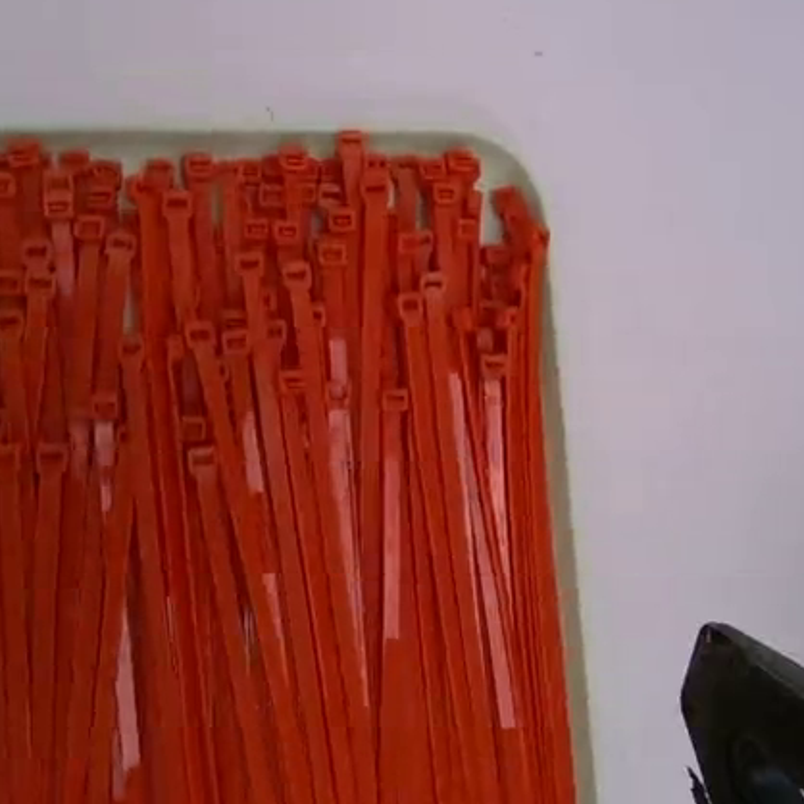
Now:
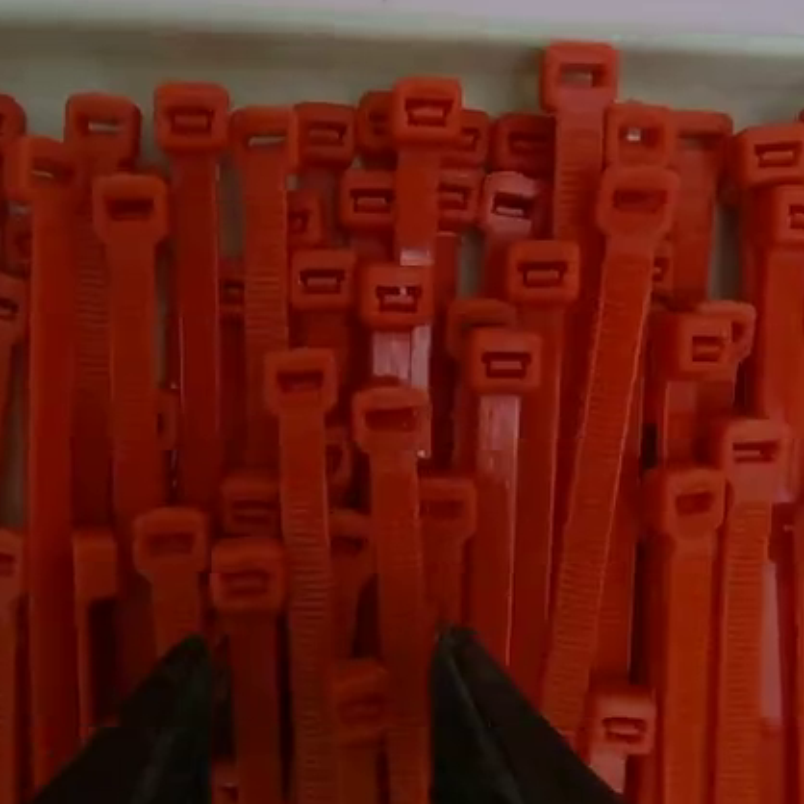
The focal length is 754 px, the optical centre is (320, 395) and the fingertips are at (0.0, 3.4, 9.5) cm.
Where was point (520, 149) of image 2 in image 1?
[330, 173]
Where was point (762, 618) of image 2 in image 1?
[446, 353]
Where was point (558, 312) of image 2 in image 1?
[350, 235]
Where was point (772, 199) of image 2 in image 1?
[432, 187]
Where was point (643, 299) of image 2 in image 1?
[383, 228]
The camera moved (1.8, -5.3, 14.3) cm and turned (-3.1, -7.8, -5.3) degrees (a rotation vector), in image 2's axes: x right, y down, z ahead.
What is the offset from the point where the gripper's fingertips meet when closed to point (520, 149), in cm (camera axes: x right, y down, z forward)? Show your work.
In image 1: (330, 173)
Lens distortion: small
Corrected for the turn = (330, 173) rotated by (3.1, 7.8, 5.3) degrees = (458, 131)
Shift in x = 458 - 520 = -62 px
Pixels from centre = 458 - 320 = 138 px
Depth = (focal length * move right - pixels from centre * move ahead) / shift = (754 * 1.8 - 138 * 14.3) / (-62) = (1357.2 - 1973.4) / (-62) = -616.2 / (-62) = 9.9 cm
Right of the camera = (x - centre x) * depth / focal length = (520 - 320) * 9.9 / 754 = 2.6 cm
Down from the camera = (y - centre y) * depth / focal length = (149 - 395) * 9.9 / 754 = -3.2 cm
From the fingertips = (right, down, depth) - fingertips = (2.6, -3.2, 9.9) - (0.0, 3.4, 9.5) = (2.6, -6.6, 0.4) cm
Is that point where the fingertips would close? no
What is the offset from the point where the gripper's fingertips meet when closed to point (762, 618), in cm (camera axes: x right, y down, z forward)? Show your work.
In image 1: (446, 353)
Lens distortion: small
Corrected for the turn = (446, 353) rotated by (3.1, 7.8, 5.3) degrees = (561, 327)
Shift in y = 327 - 618 = -291 px
Pixels from centre = 327 - 395 = -68 px
Depth = (focal length * move down - pixels from centre * move ahead) / shift = (754 * (-5.3) - (-68) * 14.3) / (-291) = (-3996.2 - (-972.4)) / (-291) = -3023.8 / (-291) = 10.4 cm
Right of the camera = (x - centre x) * depth / focal length = (762 - 320) * 10.4 / 754 = 6.1 cm
Down from the camera = (y - centre y) * depth / focal length = (618 - 395) * 10.4 / 754 = 3.1 cm
From the fingertips = (right, down, depth) - fingertips = (6.1, 3.1, 10.4) - (0.0, 3.4, 9.5) = (6.1, -0.3, 0.9) cm
Is that point where the fingertips would close? no
